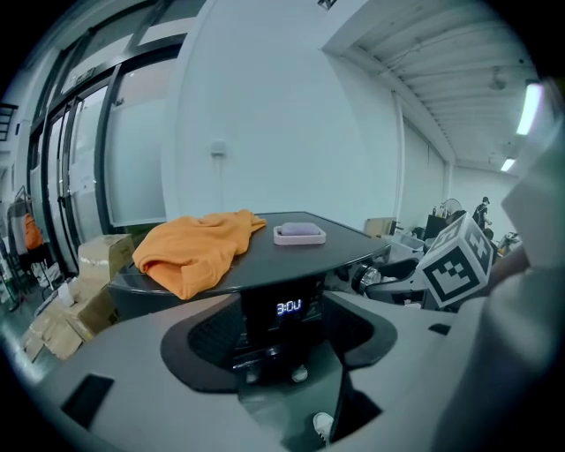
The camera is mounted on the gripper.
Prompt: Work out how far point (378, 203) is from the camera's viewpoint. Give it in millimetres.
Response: 1287

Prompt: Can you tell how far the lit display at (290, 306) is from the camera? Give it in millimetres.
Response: 190

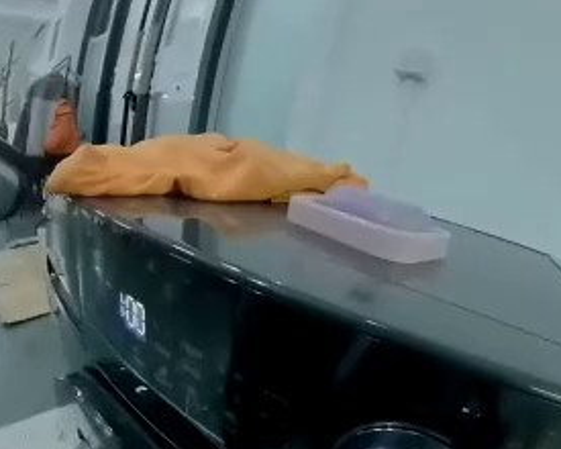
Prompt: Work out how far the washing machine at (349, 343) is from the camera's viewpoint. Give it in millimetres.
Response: 100

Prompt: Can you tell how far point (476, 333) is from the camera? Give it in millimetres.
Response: 100

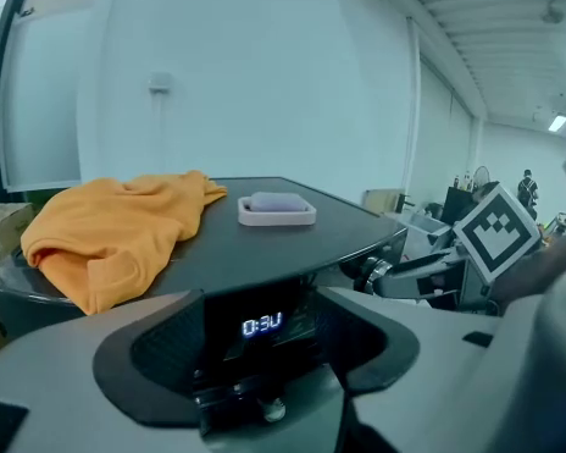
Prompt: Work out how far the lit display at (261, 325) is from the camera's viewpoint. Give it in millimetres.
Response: 178

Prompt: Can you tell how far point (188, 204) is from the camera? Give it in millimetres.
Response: 229

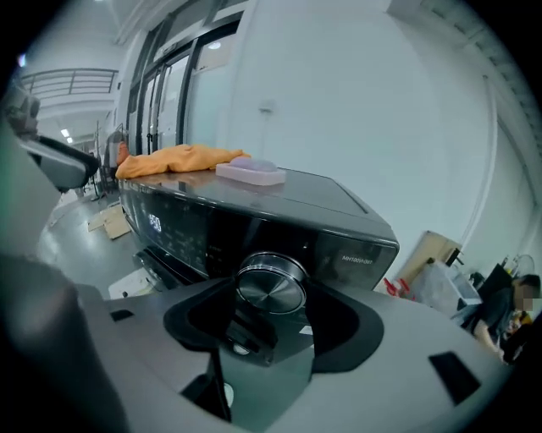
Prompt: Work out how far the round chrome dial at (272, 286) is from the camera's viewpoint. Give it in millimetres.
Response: 94

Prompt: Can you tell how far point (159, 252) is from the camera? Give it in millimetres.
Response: 184

